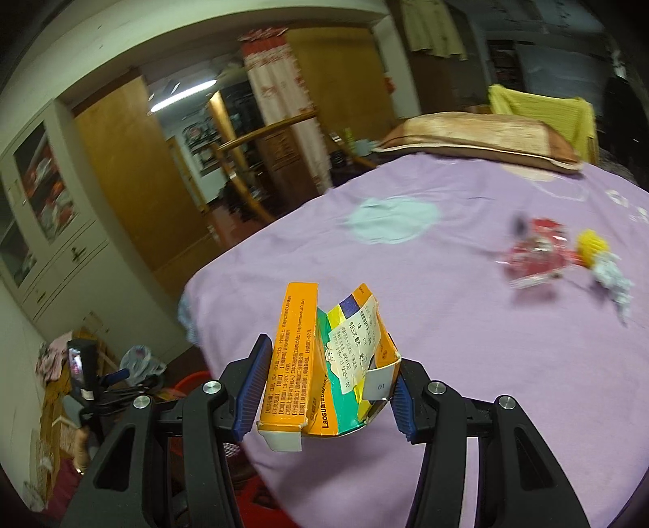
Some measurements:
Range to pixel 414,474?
12 centimetres
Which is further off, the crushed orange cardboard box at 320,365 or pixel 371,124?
Pixel 371,124
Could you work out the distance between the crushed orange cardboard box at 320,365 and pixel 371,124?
252 centimetres
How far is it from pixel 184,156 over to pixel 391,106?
420 centimetres
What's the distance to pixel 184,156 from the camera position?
414 centimetres
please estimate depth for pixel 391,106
211 centimetres
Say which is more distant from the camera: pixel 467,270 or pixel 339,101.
Pixel 339,101
